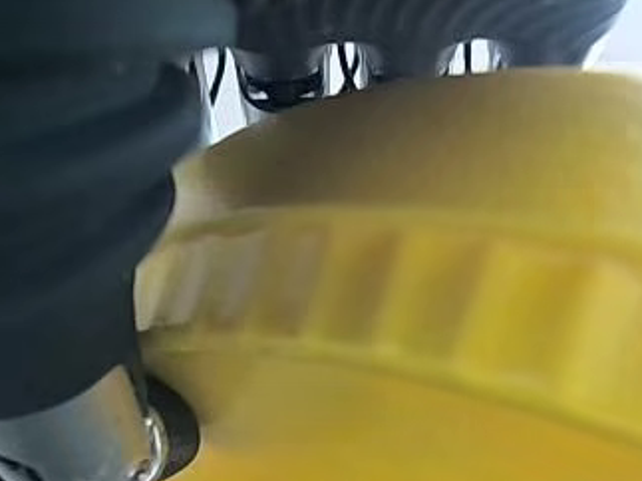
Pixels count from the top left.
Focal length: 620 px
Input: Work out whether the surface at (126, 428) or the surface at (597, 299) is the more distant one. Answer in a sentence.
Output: When the surface at (126, 428) and the surface at (597, 299) are compared by camera distance, the farther is the surface at (126, 428).
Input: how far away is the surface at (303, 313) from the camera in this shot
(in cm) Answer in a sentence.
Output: Seen from the camera, the surface at (303, 313) lies at a depth of 8.0 centimeters.
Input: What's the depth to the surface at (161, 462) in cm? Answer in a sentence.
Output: The distance from the camera to the surface at (161, 462) is 9.9 centimeters.
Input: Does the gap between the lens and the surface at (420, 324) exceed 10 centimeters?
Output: nope
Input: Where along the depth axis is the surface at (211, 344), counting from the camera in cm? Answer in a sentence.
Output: The surface at (211, 344) has a depth from the camera of 8.5 centimeters.
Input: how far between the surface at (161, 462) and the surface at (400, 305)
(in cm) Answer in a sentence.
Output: The direct distance between the surface at (161, 462) and the surface at (400, 305) works out to 5.0 centimeters.
